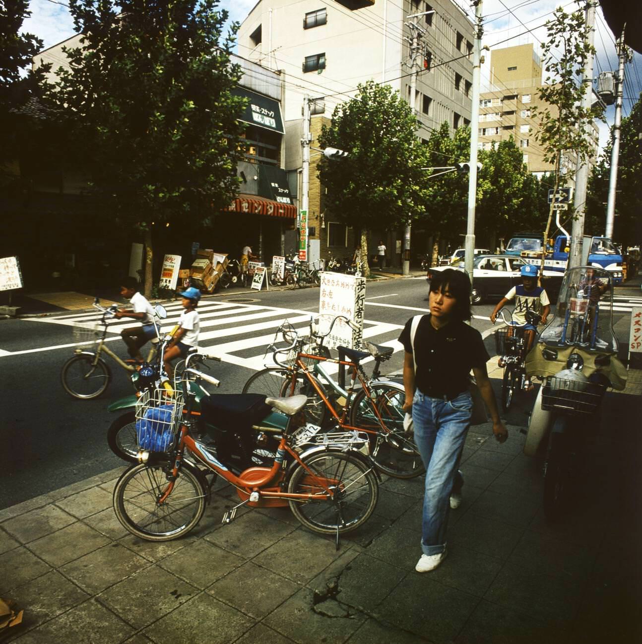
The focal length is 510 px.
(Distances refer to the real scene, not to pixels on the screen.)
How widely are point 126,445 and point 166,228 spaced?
1680 cm

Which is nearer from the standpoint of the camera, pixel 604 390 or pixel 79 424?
pixel 604 390

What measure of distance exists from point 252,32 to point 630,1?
48189 mm

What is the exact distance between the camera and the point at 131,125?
16.1m

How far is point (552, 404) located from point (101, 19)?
17.5 meters

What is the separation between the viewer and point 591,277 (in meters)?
5.39

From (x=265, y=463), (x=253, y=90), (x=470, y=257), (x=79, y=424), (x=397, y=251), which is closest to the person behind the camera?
(x=265, y=463)

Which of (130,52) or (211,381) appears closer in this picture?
(211,381)

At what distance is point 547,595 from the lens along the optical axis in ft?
9.95

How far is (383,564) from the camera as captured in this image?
3346mm

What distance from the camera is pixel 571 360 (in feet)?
15.1

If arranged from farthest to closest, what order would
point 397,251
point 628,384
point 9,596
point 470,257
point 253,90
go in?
point 397,251
point 253,90
point 470,257
point 628,384
point 9,596

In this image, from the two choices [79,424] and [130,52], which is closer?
[79,424]

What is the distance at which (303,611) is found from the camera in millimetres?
2893

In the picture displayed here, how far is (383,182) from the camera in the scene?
2519 cm

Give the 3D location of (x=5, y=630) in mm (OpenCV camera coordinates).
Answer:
(-1646, 1609, 2678)

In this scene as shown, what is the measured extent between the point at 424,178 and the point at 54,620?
27326mm

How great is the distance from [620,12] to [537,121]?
3157 inches

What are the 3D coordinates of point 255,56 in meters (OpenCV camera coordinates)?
(-5.53, -22.48, 43.50)

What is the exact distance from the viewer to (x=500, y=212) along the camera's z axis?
40.5 metres

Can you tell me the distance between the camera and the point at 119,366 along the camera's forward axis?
8500 millimetres

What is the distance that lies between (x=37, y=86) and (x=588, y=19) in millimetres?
14061

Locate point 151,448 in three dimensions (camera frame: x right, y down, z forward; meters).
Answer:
(-1.16, 0.86, 3.50)
